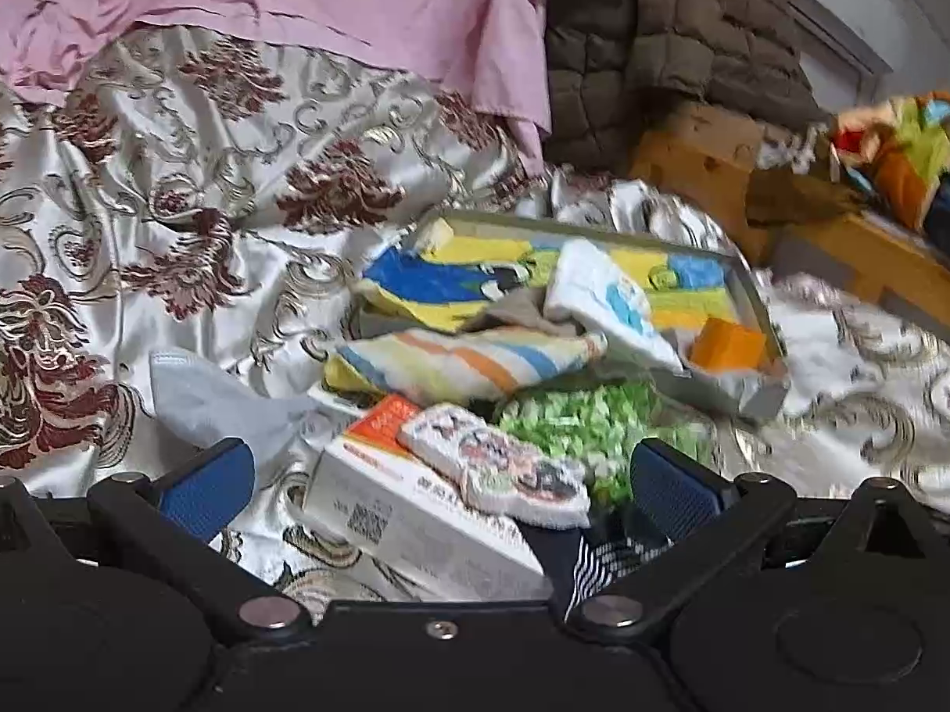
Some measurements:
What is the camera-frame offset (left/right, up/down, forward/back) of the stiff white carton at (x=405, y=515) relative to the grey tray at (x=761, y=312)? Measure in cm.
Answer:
32.8 centimetres to the left; 8.9 centimetres down; 25.3 centimetres back
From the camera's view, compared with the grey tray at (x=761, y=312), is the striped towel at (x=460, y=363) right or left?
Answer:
left
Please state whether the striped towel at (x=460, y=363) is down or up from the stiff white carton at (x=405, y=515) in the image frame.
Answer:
up
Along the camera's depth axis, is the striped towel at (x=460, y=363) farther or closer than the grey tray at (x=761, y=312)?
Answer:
closer
